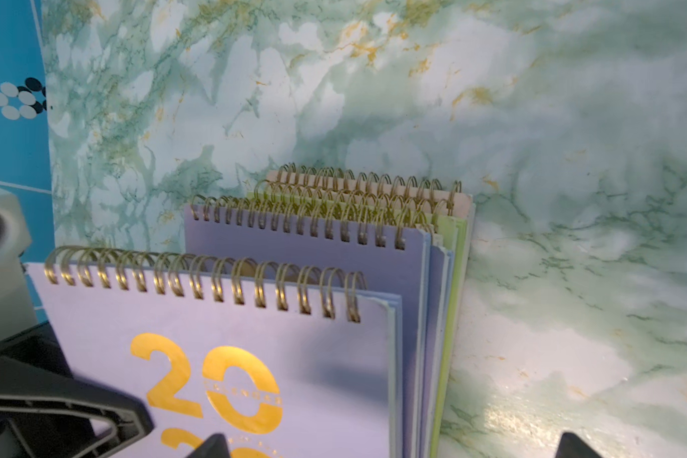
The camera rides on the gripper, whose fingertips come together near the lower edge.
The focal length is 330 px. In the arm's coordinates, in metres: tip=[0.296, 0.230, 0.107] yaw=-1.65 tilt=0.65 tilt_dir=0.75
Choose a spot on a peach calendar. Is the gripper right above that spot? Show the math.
Peach calendar: pixel (465, 201)
Spot straight below the gripper: (474, 356)
Gap right in the image ≈ -0.002 m
Gap up in the image ≈ 0.076 m
Image right, in the arm's axes = (cos(yaw), sin(yaw)) = (cos(-1.65), sin(-1.65)) = (-0.079, -0.997)
Image up, in the arm's axes = (-sin(yaw), cos(yaw)) = (0.997, -0.079)
Move = gap right × image right + gap up × image up = -0.002 × (-0.079, -0.997) + 0.076 × (0.997, -0.079) = (0.076, -0.004) m
New position = tip + move = (0.296, 0.230) + (0.076, -0.004) = (0.372, 0.226) m
Distance to move = √(0.076² + (-0.004)²) = 0.076 m
Lined up (within 0.02 m)? 0.076 ≥ 0.02, so no
